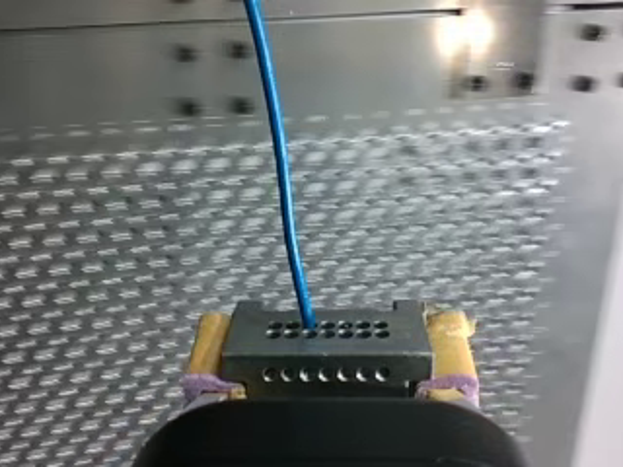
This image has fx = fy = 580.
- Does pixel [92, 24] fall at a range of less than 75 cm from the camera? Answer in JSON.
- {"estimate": true}
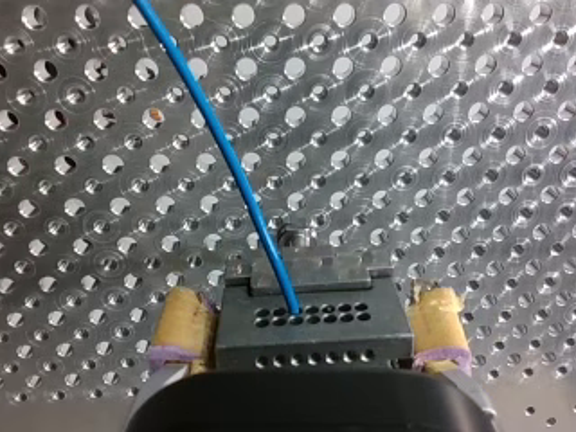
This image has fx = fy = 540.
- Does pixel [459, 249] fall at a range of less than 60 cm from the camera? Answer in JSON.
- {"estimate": true}
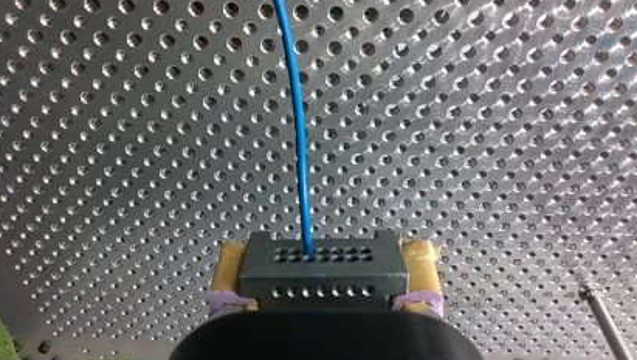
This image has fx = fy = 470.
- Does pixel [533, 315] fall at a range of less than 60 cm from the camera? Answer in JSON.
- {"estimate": true}
